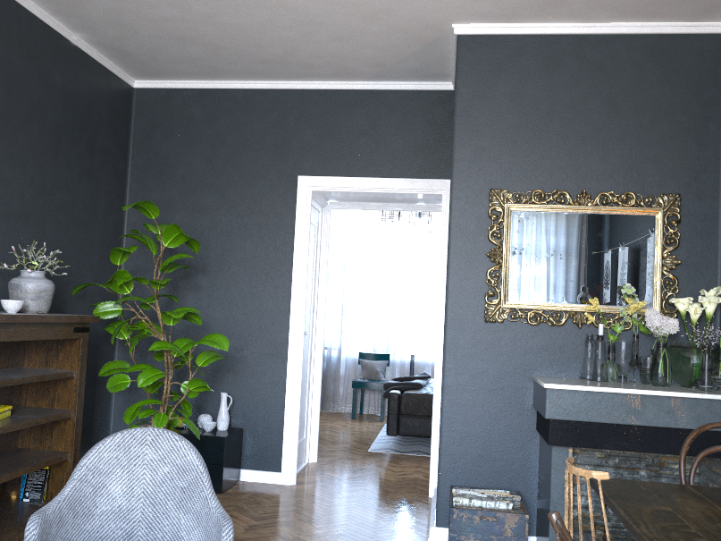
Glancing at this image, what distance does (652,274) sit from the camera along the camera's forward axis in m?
4.49

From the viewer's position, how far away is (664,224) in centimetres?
449

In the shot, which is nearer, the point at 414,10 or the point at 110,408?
the point at 414,10

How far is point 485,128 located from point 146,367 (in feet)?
8.31

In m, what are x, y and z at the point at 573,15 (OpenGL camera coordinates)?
(1.19, 1.43, -4.50)

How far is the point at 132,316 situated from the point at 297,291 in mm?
1315

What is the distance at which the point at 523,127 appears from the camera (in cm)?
464

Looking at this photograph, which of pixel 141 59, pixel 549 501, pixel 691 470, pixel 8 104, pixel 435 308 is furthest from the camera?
pixel 435 308

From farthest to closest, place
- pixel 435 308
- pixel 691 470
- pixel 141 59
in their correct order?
pixel 435 308
pixel 141 59
pixel 691 470

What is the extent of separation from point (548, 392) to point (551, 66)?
1.92 meters

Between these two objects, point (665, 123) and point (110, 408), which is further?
point (110, 408)

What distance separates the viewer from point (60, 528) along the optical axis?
2551 millimetres

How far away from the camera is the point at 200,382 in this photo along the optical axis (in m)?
4.71

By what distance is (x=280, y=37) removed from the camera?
16.5 ft

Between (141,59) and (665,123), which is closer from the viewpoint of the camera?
(665,123)

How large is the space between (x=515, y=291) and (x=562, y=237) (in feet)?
1.33

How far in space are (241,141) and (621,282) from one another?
2993mm

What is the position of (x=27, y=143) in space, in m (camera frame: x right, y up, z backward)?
(-1.99, 0.76, -4.63)

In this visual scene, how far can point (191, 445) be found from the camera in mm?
2774

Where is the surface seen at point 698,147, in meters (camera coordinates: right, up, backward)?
(1.89, 0.69, -4.53)

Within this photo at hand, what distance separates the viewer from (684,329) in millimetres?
4476

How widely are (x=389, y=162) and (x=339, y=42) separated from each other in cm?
109

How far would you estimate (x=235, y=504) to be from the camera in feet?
16.7
